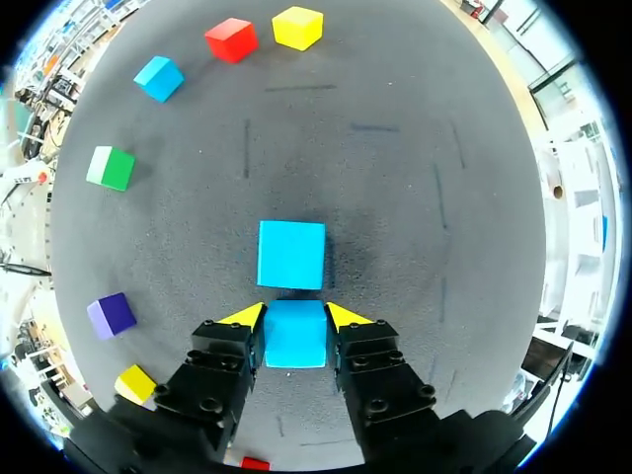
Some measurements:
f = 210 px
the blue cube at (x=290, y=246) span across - 28 millimetres
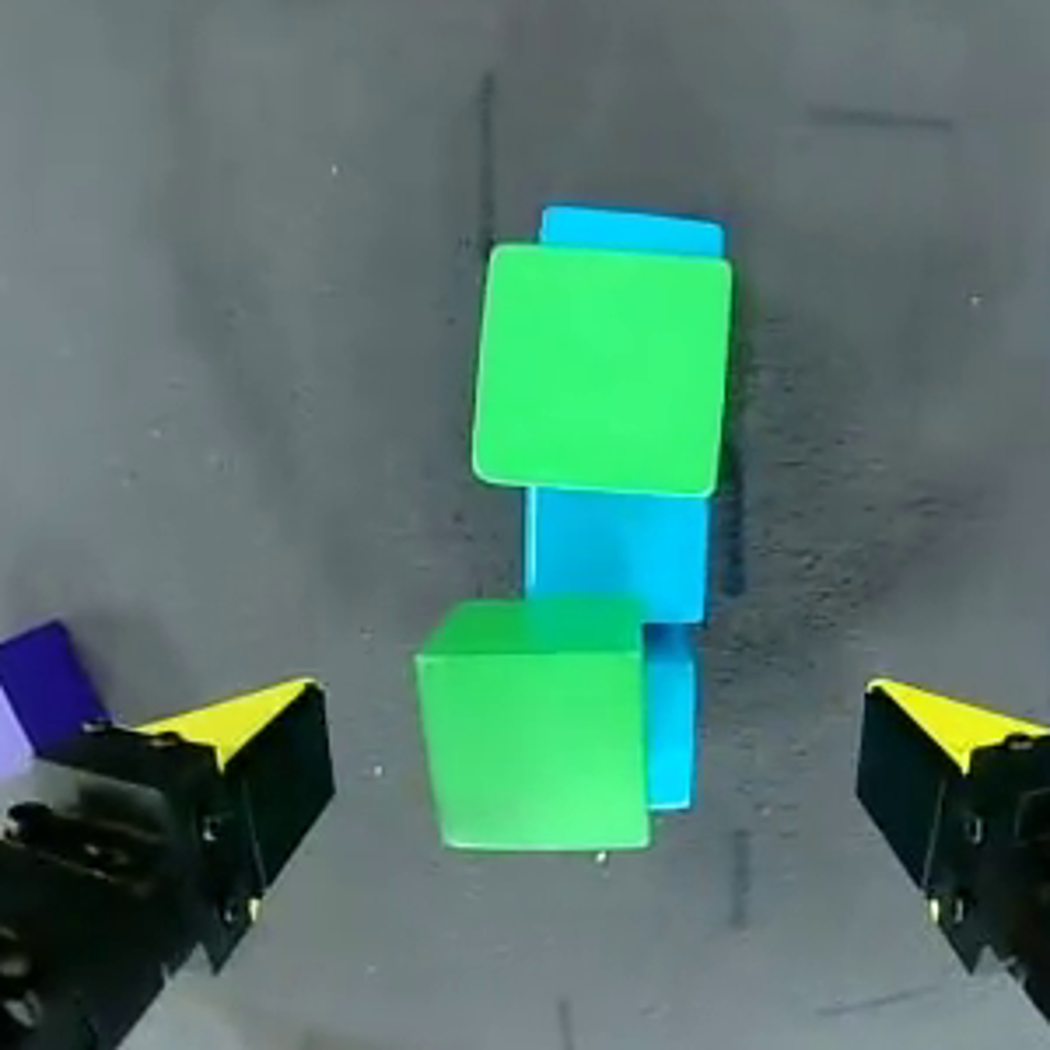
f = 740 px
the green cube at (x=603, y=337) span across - 29 millimetres
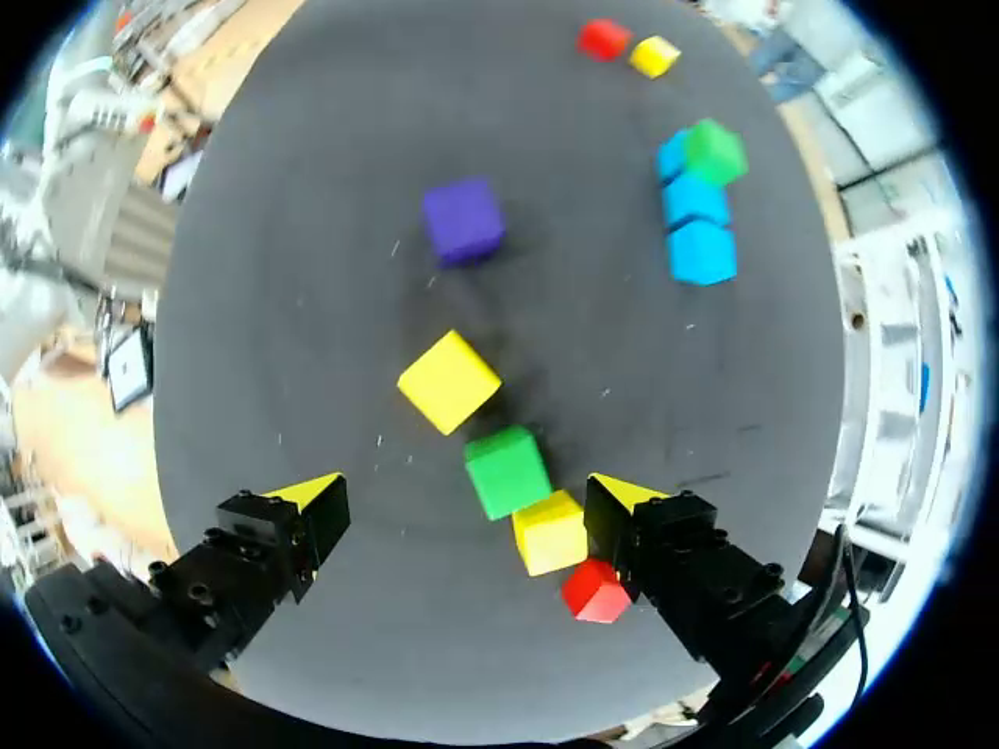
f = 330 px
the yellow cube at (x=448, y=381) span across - 31 millimetres
